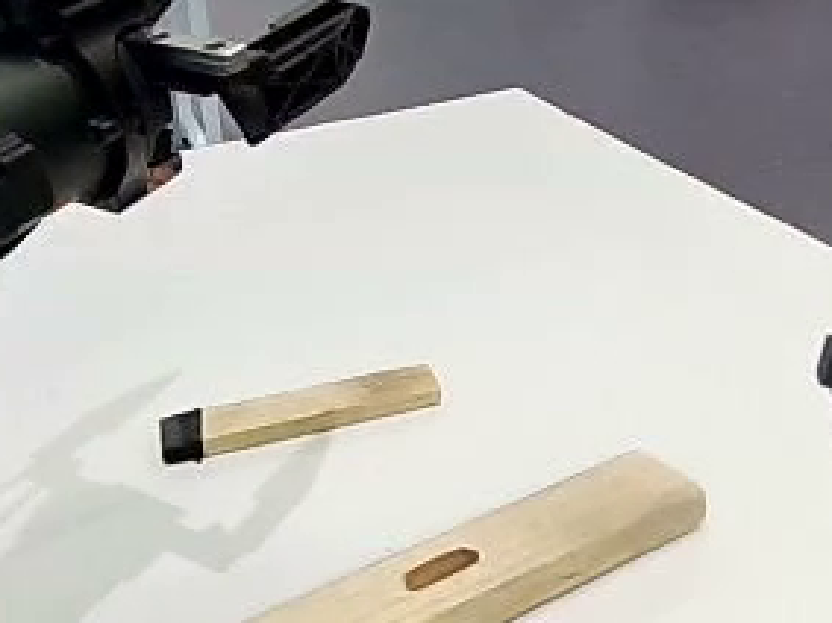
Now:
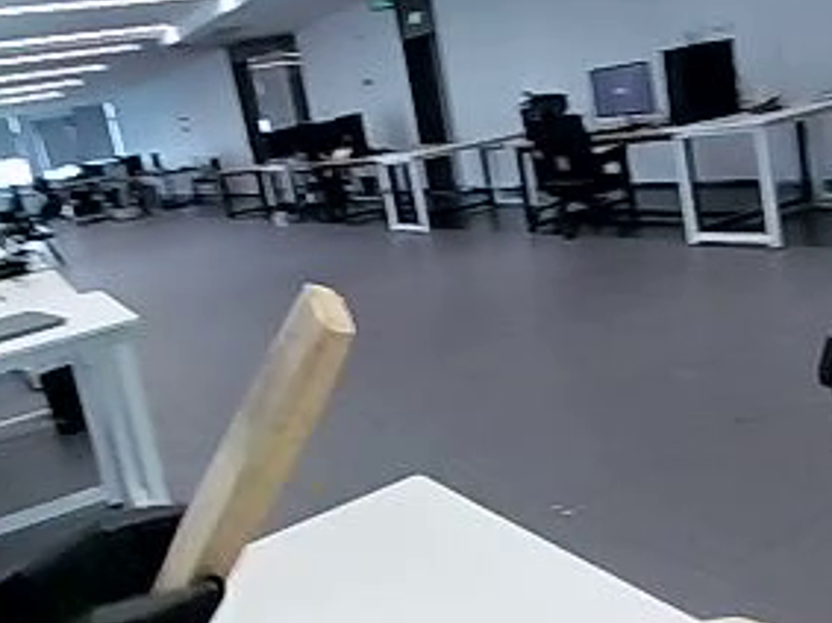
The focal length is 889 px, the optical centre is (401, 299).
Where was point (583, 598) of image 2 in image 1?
[708, 217]
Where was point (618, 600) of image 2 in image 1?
[751, 224]
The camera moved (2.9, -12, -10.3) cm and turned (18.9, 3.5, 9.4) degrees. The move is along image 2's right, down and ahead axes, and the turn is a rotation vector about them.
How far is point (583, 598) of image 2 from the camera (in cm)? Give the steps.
Same point in image 1: (708, 217)
Lens distortion: small
Corrected for the turn = (708, 217) rotated by (-18.9, -3.5, -9.4) degrees = (659, 467)
Shift in y = 467 - 598 = -131 px
Pixels from centre = 467 - 299 = 168 px
Depth = (focal length * move down - pixels from centre * move ahead) / shift = (889 * (-12) - 168 * (-10.3)) / (-131) = (-10668 - (-1730.4)) / (-131) = -8937.6 / (-131) = 68.2 cm
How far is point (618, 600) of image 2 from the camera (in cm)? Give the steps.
Same point in image 1: (751, 224)
Lens distortion: small
Corrected for the turn = (751, 224) rotated by (-18.9, -3.5, -9.4) degrees = (702, 466)
Shift in y = 466 - 600 = -134 px
Pixels from centre = 466 - 299 = 167 px
Depth = (focal length * move down - pixels from centre * move ahead) / shift = (889 * (-12) - 167 * (-10.3)) / (-134) = (-10668 - (-1720.1)) / (-134) = -8947.9 / (-134) = 66.8 cm
